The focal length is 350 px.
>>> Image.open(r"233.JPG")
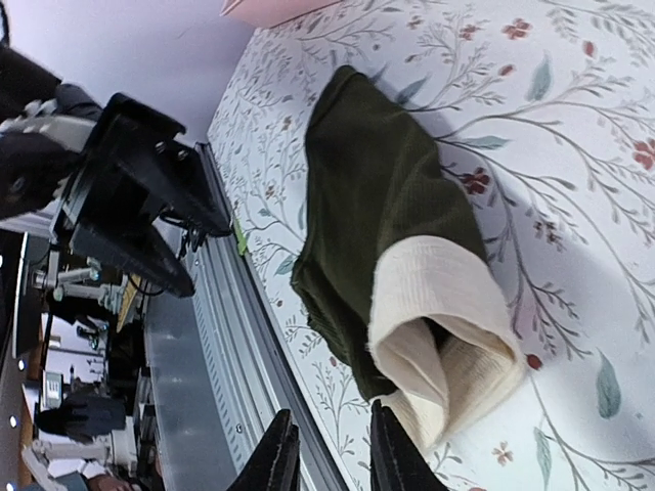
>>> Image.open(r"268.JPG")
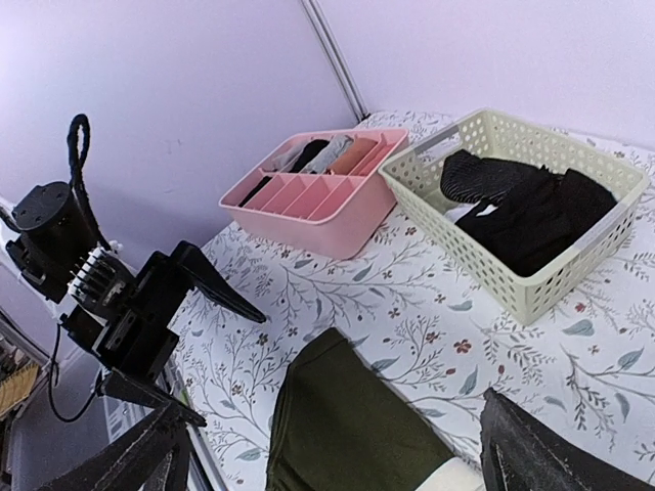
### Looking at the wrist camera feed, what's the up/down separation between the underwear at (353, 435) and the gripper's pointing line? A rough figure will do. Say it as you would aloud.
Down by twenty centimetres

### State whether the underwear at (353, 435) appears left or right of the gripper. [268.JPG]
Right

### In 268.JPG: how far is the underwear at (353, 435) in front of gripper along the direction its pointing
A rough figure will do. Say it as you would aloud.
Thirteen centimetres

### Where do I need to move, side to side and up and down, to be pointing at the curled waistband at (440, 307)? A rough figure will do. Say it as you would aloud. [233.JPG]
Right by three centimetres, then up by three centimetres

